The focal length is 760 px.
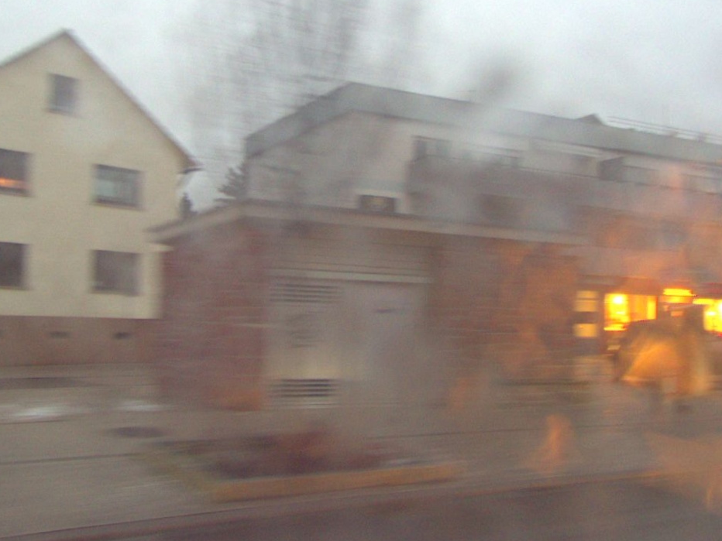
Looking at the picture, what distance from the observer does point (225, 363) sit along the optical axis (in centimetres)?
1143

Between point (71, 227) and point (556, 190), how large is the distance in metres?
20.6

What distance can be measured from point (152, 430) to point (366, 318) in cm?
529

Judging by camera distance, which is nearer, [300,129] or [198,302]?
[300,129]

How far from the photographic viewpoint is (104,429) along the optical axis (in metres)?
8.58

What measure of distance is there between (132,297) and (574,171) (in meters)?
20.2

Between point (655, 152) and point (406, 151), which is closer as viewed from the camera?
point (406, 151)

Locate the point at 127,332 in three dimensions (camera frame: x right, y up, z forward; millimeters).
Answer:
(-7630, -1927, 24095)

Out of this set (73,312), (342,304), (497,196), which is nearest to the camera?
(342,304)

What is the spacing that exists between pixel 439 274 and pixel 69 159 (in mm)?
14606

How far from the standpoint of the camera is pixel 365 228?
41.3 ft

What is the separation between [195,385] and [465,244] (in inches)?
201

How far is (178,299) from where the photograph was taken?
13416 mm

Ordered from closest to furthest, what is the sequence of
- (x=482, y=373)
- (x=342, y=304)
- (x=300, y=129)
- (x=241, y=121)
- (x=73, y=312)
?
(x=241, y=121), (x=300, y=129), (x=342, y=304), (x=482, y=373), (x=73, y=312)

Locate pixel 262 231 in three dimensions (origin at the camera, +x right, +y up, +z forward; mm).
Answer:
(-1477, 561, 11343)

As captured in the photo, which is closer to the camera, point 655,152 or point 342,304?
point 342,304

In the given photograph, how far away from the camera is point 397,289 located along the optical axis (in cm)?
1285

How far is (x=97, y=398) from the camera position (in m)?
11.0

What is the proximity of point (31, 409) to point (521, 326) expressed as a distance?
8.38 meters

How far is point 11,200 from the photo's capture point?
21.4 meters

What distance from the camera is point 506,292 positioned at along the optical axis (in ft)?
45.3

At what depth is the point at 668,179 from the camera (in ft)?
132

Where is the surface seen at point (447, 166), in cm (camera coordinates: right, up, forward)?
(327, 395, 3132)
